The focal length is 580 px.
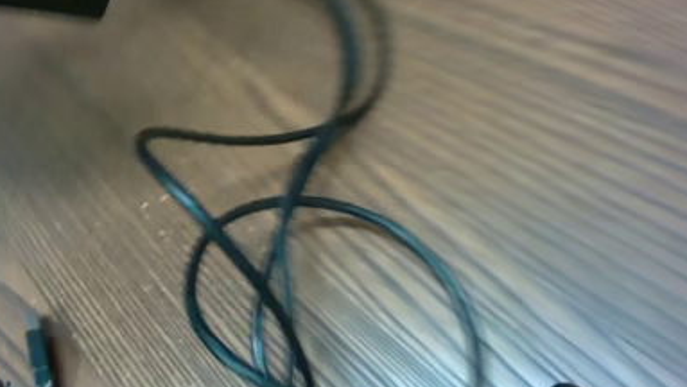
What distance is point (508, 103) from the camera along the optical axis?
0.284 meters

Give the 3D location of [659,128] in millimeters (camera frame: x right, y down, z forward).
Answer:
(136, -28, 265)

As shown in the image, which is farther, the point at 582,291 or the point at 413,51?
the point at 413,51

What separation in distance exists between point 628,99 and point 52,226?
292 millimetres

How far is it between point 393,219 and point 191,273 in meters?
0.099

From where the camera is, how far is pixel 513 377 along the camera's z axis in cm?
23.0

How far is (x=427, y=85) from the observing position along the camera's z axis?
297mm

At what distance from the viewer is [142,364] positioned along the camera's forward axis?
257mm

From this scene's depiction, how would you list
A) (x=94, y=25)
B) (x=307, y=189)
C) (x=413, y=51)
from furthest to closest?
(x=94, y=25) > (x=413, y=51) > (x=307, y=189)

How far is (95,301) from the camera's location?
0.904 ft

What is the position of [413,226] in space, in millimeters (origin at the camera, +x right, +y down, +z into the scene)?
(31, 15, 265)

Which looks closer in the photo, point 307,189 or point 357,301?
point 357,301

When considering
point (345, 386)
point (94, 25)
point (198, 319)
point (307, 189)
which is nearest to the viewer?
point (345, 386)

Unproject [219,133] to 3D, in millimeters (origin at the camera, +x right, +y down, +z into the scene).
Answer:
(-67, -32, 307)

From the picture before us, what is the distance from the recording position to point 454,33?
1.012 feet

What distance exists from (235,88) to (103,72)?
93 millimetres

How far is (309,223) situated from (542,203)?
0.103m

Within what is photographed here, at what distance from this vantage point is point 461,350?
23.8 centimetres

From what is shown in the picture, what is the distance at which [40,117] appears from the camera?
1.108ft

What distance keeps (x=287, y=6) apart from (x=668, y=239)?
0.227m

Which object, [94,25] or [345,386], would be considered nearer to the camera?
[345,386]

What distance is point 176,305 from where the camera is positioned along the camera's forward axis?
0.268 m

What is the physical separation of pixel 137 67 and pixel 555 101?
0.762 feet
